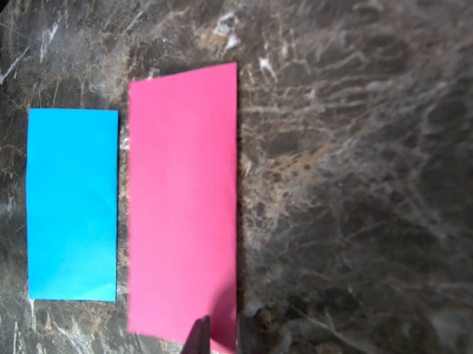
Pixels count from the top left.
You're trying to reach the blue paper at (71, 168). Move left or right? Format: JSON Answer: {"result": "left"}
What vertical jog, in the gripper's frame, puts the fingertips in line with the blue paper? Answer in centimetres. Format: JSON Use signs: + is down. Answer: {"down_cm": -3.7}
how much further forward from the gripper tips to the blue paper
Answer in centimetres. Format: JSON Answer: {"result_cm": 8.0}
